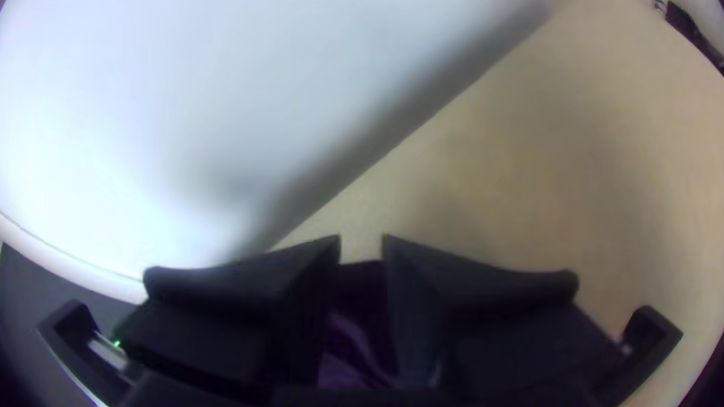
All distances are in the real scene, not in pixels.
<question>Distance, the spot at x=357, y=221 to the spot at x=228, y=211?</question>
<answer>~17.5 inches.</answer>
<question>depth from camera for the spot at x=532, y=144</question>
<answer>~7.2 inches.</answer>
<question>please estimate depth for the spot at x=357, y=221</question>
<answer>~11.3 inches.</answer>
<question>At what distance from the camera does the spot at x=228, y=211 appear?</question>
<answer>~23.3 inches.</answer>
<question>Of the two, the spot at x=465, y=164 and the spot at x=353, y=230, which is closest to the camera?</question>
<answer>The spot at x=465, y=164.</answer>
